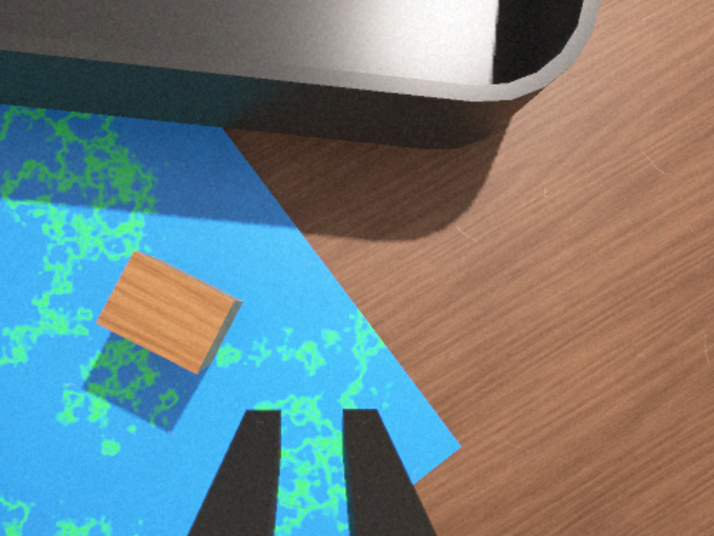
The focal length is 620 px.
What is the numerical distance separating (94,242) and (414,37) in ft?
0.555

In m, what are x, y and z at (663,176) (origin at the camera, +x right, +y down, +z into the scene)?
(0.141, -0.042, 0.297)

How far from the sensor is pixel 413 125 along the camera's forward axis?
0.817ft

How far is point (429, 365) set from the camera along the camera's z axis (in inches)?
11.04

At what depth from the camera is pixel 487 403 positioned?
282 millimetres

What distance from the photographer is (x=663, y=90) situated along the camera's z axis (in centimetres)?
30.0

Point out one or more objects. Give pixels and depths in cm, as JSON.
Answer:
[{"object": "block", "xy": [169, 312], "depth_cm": 22.4}]

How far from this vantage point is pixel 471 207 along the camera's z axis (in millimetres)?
287

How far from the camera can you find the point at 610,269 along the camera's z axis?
0.292 meters

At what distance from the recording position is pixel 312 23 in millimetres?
278

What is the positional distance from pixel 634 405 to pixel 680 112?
0.451ft

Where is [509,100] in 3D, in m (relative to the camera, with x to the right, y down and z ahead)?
(0.053, -0.058, 0.220)

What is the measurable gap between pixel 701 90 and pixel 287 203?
20.1 cm

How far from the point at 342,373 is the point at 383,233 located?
2.57 inches

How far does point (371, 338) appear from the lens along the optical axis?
0.904ft
